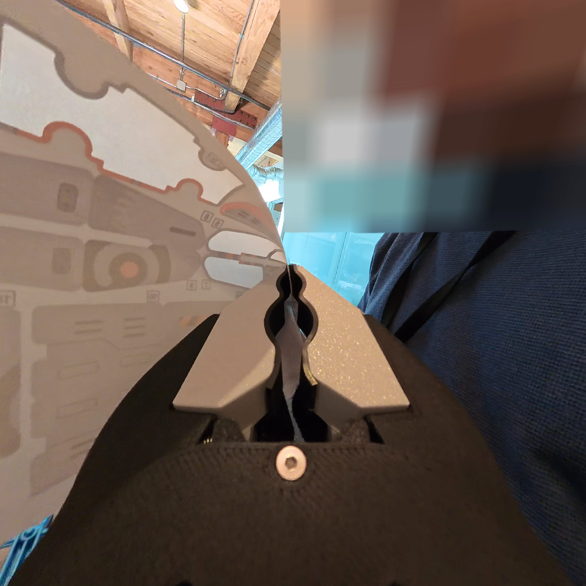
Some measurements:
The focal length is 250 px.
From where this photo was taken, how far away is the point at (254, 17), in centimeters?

approx. 205.6 centimeters

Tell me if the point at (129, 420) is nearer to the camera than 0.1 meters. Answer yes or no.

yes

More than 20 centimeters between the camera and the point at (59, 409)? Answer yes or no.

no

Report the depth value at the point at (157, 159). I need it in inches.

approx. 3.3 inches

